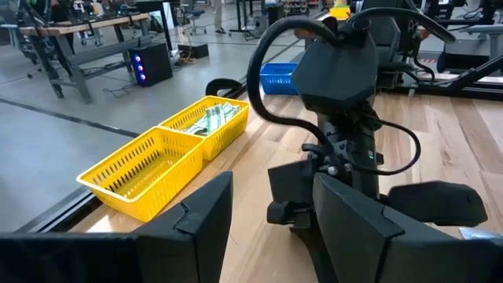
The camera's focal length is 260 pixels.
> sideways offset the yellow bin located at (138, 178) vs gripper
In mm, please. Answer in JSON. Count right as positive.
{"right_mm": -199}
